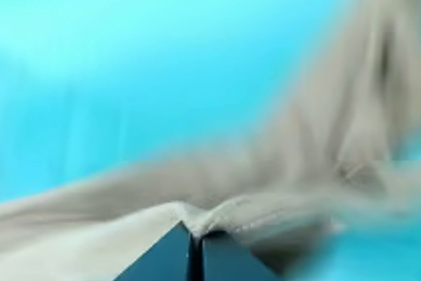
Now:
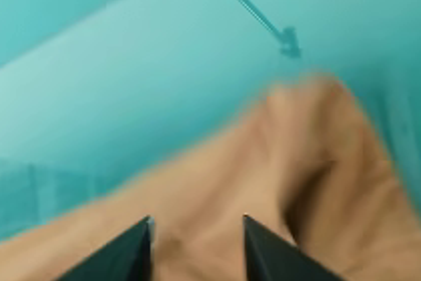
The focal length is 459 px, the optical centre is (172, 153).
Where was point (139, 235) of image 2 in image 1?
on the gripper
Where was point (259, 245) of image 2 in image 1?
on the gripper
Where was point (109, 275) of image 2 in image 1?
on the gripper
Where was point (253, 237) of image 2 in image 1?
on the gripper
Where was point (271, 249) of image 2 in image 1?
on the gripper
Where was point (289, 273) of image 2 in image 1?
on the gripper
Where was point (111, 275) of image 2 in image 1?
on the gripper
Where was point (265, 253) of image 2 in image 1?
on the gripper
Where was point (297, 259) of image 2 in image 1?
on the gripper
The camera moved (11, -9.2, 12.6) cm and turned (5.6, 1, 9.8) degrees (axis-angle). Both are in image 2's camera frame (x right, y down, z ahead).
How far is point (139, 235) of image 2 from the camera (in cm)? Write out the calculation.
Same point in image 1: it moves with the camera, so can't triangulate
Estimated depth ≈ 17.2 cm
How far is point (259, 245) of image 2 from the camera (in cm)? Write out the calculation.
Same point in image 1: it moves with the camera, so can't triangulate
Estimated depth ≈ 16.1 cm
